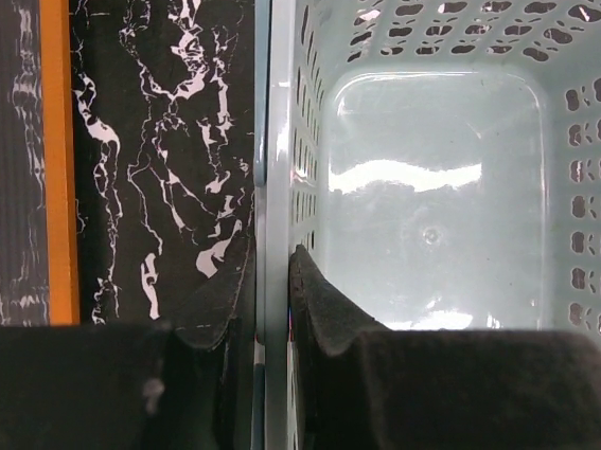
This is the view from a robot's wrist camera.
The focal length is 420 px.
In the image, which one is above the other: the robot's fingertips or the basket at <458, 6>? The basket at <458, 6>.
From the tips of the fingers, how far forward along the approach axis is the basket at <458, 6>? 12.8 cm.
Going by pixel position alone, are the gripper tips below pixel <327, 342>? No.
